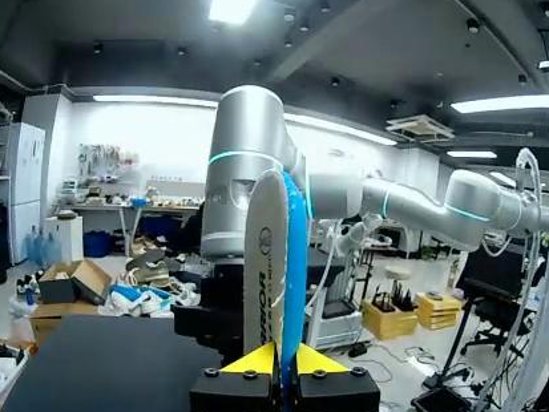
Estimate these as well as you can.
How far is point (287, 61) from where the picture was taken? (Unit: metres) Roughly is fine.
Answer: Close to 3.64m.
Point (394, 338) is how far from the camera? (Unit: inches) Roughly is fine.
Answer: Looks like 83in.
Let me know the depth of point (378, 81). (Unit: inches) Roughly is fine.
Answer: Around 176in.
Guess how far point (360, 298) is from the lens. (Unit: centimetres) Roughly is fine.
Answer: Point (360, 298) sits about 259cm away.
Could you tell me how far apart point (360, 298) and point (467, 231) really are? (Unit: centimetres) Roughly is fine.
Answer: Approximately 227cm.
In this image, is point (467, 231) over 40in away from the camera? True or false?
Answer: false
